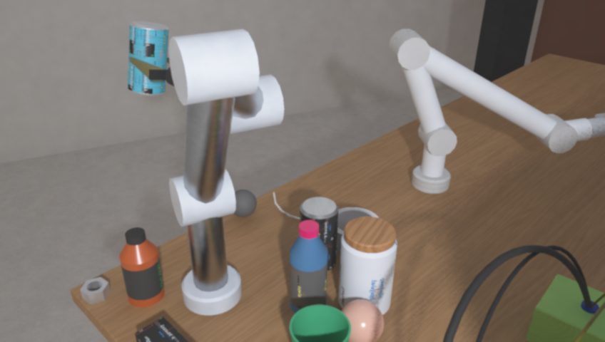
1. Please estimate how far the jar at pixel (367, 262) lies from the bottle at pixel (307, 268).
Roughly 9.0 cm.
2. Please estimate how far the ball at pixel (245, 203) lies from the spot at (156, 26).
Roughly 37.1 cm.
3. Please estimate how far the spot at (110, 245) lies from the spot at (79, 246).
Roughly 14.4 cm.
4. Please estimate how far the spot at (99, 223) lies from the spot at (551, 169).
Roughly 215.0 cm.
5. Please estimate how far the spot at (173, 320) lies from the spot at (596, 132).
Roughly 94.7 cm.
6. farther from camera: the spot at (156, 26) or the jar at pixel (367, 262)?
The spot at (156, 26) is deeper.
